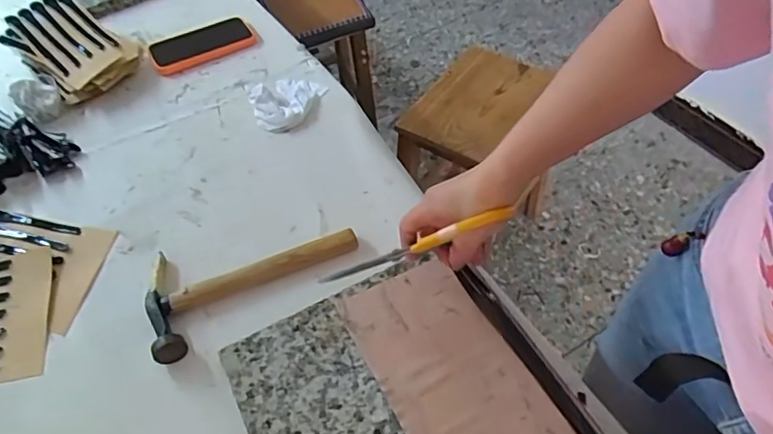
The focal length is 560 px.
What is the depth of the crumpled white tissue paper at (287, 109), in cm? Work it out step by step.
Endpoints: (249, 101), (328, 89)
Real size: about 11.7 cm
Size in the image = sqrt((328 - 249)^2 + (101 - 89)^2) = 80 px
Distance from the camera = focal length * real size / size in the image = 560 * 11.7 / 80 = 81.9 cm
